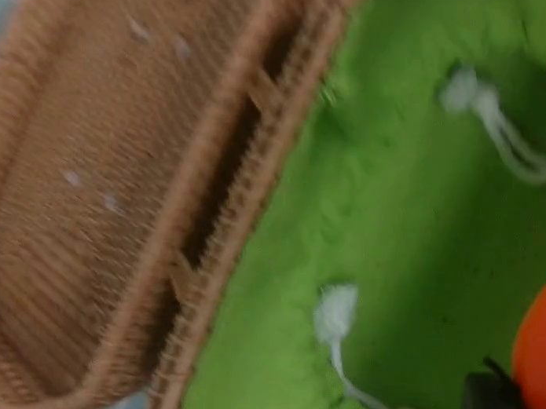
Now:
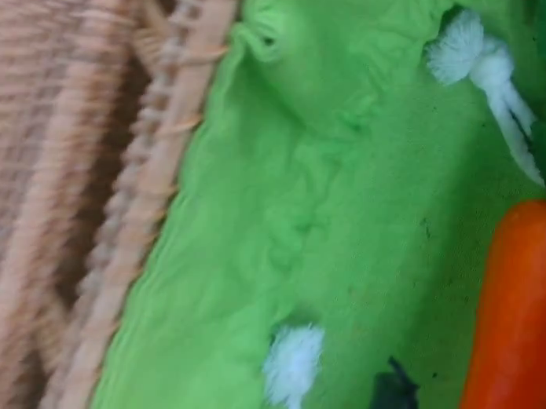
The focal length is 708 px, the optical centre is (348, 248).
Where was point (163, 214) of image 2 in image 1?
[267, 197]
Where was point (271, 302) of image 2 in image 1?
[322, 266]
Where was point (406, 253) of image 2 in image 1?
[421, 231]
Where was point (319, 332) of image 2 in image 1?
[354, 289]
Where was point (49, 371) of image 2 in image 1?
[174, 308]
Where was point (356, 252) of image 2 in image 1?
[383, 230]
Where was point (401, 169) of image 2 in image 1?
[416, 168]
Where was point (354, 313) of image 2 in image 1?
[382, 276]
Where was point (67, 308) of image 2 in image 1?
[189, 264]
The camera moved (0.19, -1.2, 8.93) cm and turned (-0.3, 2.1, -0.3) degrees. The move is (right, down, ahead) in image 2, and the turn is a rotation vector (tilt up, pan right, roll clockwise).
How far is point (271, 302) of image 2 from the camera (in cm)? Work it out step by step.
Match in image 1: (322, 266)
Lens distortion: small
Without the rotation = (322, 266) rotated by (0.3, -2.1, 0.3) degrees = (296, 262)
Shift in y = 262 - 302 = -40 px
Pixels from centre = 262 - 248 = 14 px
Depth = (focal length · move down - pixels from centre · move ahead) / shift = (708 · (-1.2) - 14 · 8.93) / (-40) = (-849.6 - 125.02) / (-40) = -974.62 / (-40) = 24.4 cm
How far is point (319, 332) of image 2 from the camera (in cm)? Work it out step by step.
Match in image 1: (354, 289)
Lens distortion: small
Without the rotation = (354, 289) rotated by (0.3, -2.1, 0.3) degrees = (328, 285)
Shift in y = 285 - 332 = -47 px
Pixels from centre = 285 - 248 = 37 px
Depth = (focal length · move down - pixels from centre · move ahead) / shift = (708 · (-1.2) - 37 · 8.93) / (-47) = (-849.6 - 330.41) / (-47) = -1180.01 / (-47) = 25.1 cm
